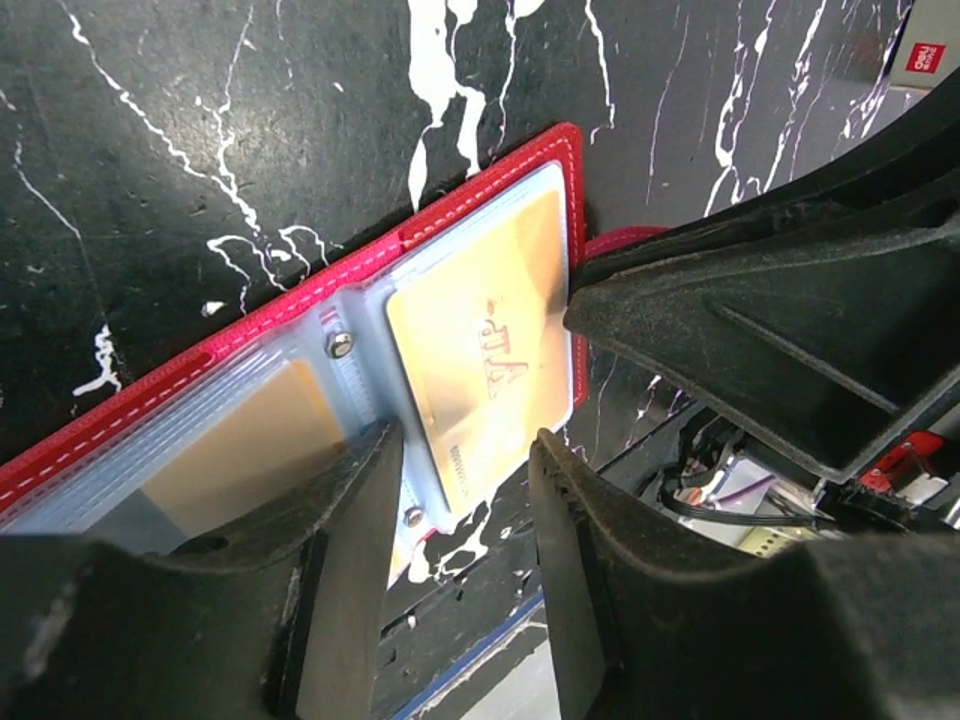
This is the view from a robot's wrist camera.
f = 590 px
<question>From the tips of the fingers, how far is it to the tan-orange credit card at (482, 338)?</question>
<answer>Roughly 2.6 cm.</answer>
